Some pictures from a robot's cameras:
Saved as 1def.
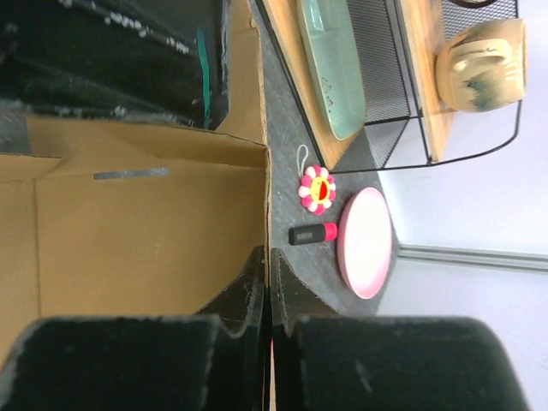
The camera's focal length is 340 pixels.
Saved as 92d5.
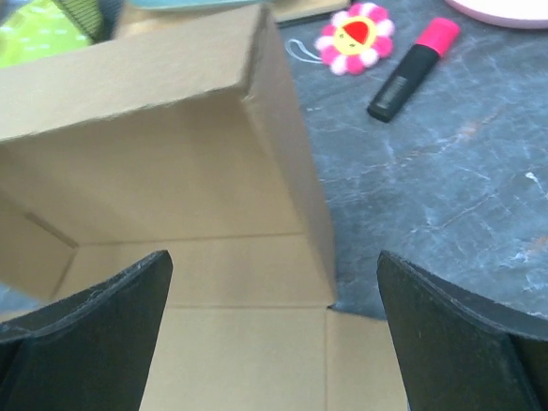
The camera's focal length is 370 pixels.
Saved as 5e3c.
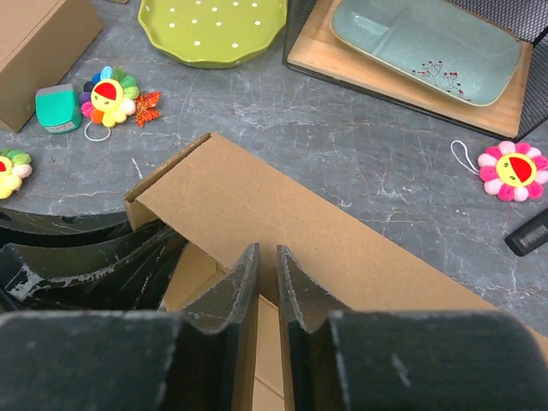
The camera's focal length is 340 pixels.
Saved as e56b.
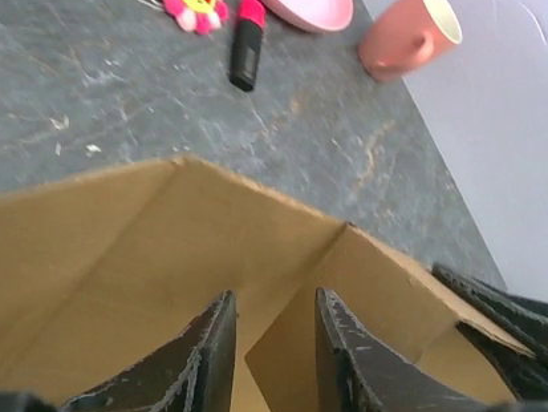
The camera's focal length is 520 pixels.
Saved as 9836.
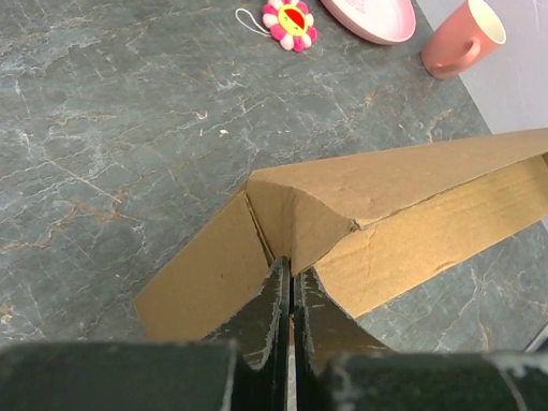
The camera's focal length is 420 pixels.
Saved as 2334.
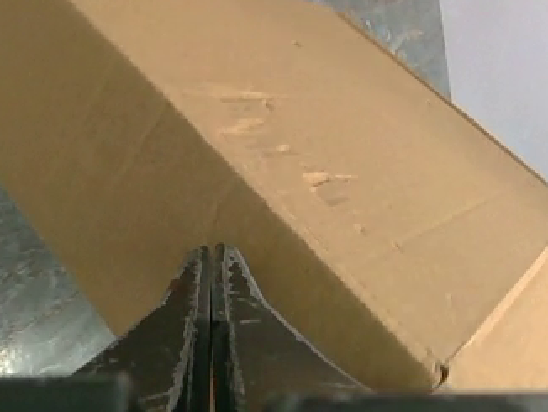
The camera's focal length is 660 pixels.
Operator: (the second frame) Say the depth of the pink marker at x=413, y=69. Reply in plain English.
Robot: The picture puts the pink marker at x=413, y=69 at a depth of 30.5 centimeters.
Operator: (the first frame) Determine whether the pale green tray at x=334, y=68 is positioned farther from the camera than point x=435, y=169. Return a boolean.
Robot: false
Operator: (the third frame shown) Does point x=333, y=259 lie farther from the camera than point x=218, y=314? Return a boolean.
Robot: true
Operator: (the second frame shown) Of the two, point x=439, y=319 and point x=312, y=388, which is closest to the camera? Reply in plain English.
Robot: Comparing point x=439, y=319 and point x=312, y=388, the smaller distance from the camera belongs to point x=439, y=319.
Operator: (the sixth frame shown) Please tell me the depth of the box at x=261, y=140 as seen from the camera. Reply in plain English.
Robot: The box at x=261, y=140 lies at roughly 16.9 centimeters from the camera.
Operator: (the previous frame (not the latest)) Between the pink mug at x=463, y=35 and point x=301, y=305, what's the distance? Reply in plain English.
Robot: Between the pink mug at x=463, y=35 and point x=301, y=305, the distance is 60.3 centimeters.
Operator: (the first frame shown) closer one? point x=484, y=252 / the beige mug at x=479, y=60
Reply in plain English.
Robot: In the comparison between point x=484, y=252 and the beige mug at x=479, y=60, the closer to the camera is the beige mug at x=479, y=60.
